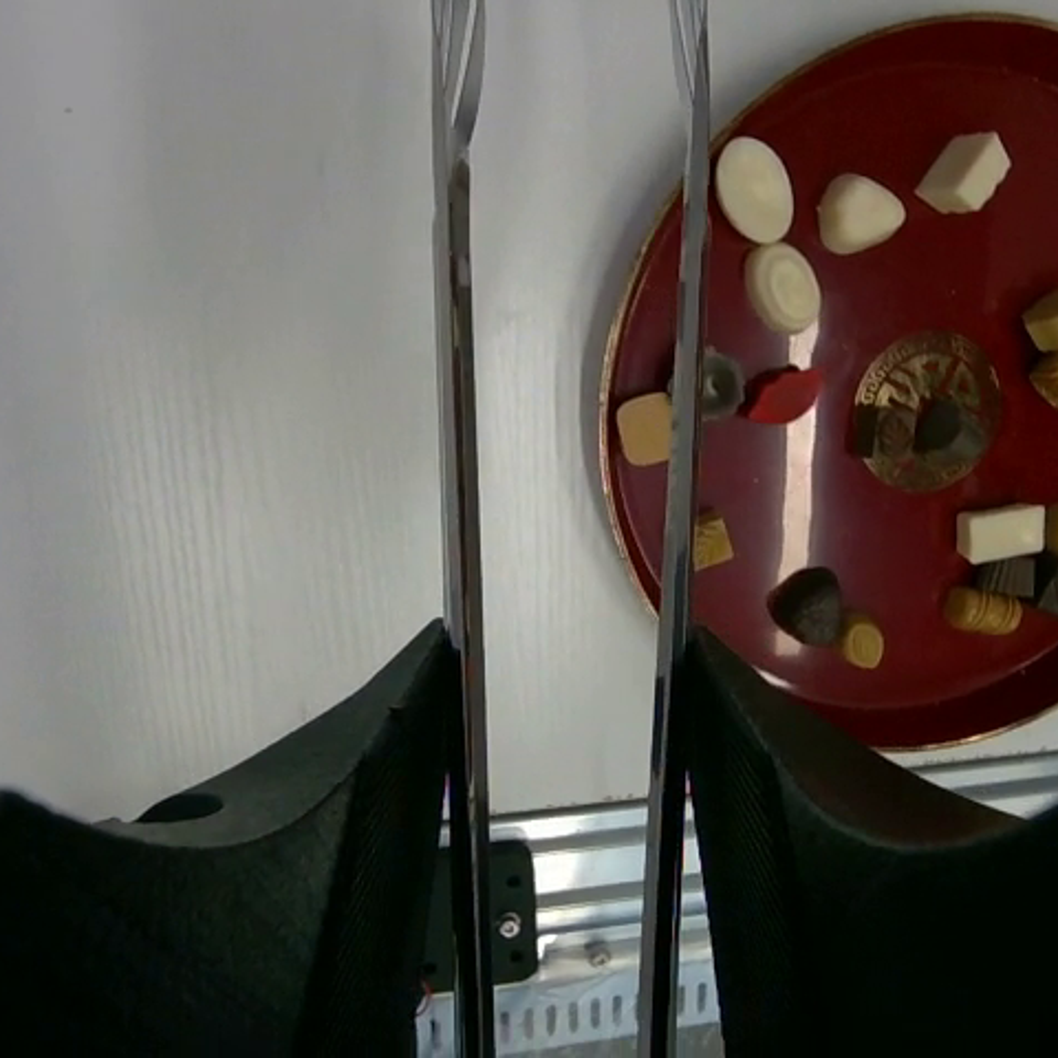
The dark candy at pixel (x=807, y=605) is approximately 3.1 cm in width.
